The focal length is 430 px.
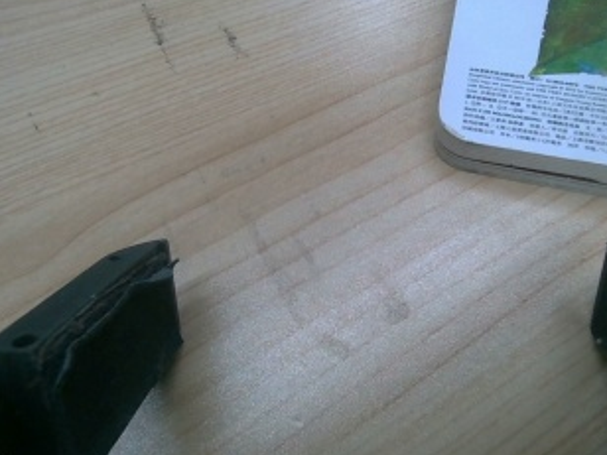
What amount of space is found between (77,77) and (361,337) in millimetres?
118

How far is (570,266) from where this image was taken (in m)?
0.10

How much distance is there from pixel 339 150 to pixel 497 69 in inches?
1.90

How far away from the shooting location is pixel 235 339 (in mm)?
99

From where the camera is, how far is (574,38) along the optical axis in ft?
0.38

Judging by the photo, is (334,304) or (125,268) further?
(334,304)

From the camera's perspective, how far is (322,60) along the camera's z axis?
135 mm

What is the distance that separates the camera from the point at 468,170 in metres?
0.11

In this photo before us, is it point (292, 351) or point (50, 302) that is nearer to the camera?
point (50, 302)

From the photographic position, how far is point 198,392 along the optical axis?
0.09m

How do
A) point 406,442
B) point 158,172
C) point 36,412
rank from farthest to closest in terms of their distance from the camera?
point 158,172
point 406,442
point 36,412

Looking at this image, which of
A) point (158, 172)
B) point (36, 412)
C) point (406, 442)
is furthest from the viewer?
point (158, 172)

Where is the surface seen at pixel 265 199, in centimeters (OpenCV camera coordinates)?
(-1.0, -0.7, 11.4)

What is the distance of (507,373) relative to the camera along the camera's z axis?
9.0cm

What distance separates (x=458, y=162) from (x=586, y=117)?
0.03 m

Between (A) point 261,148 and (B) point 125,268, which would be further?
(A) point 261,148

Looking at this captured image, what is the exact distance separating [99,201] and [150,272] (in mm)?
48

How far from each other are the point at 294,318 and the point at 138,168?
6.1 centimetres

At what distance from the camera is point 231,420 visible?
0.09 m

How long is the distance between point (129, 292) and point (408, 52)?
4.34 inches

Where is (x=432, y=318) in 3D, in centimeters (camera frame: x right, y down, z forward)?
(3.0, 2.1, 9.7)

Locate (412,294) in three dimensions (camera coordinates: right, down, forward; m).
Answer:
(0.026, 0.016, 0.100)

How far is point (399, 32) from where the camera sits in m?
0.14
